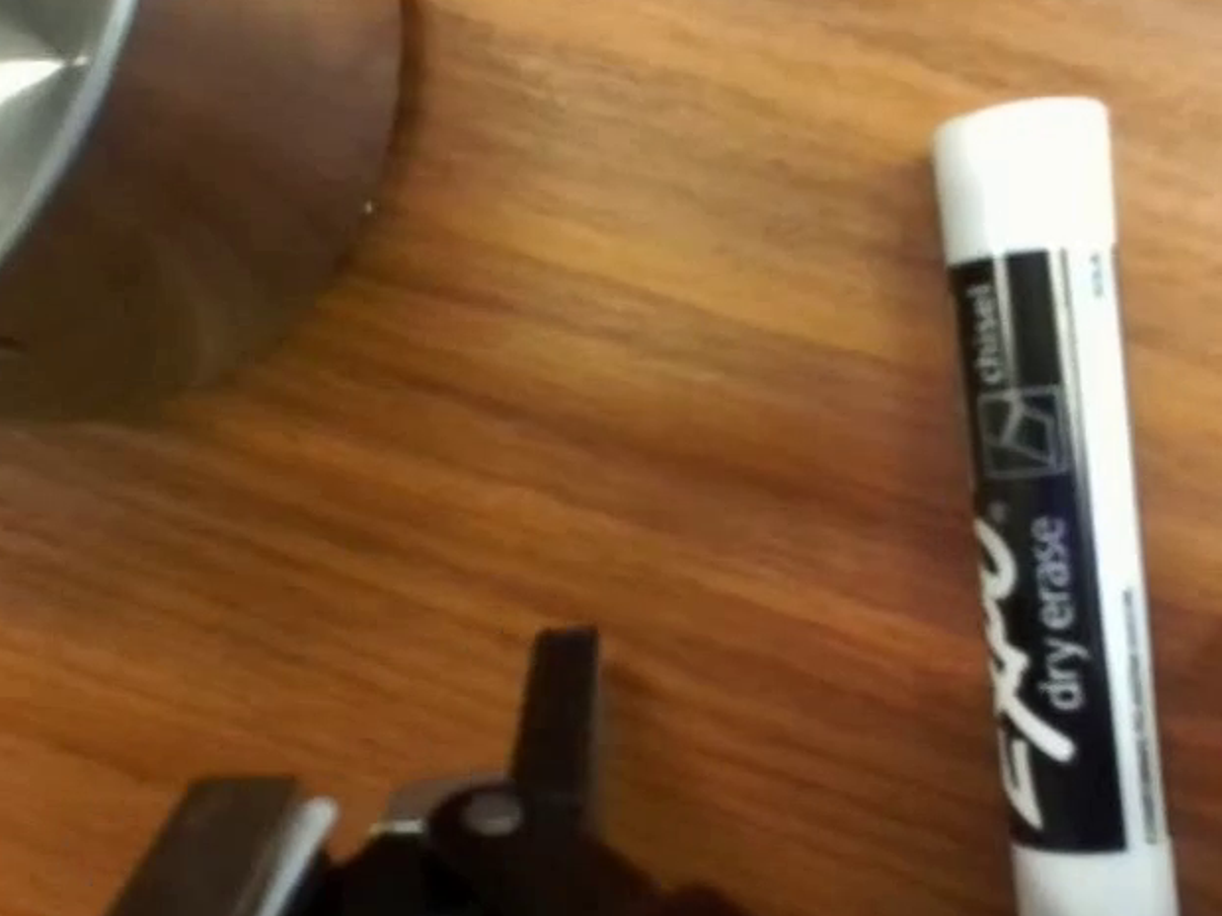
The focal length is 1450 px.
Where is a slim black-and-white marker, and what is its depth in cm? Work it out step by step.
Pixel: (1021, 154)
Endpoints: (979, 548), (1140, 535)
Size in pixels = sqrt((1140 - 979)^2 + (548 - 535)^2) = 162 px
Actual size ≈ 1.7 cm
Depth = focal length * actual size / size in pixels = 1450 * 1.7 / 162 = 15.2 cm
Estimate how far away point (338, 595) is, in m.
0.189
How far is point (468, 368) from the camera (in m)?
0.185
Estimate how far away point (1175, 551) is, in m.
0.175
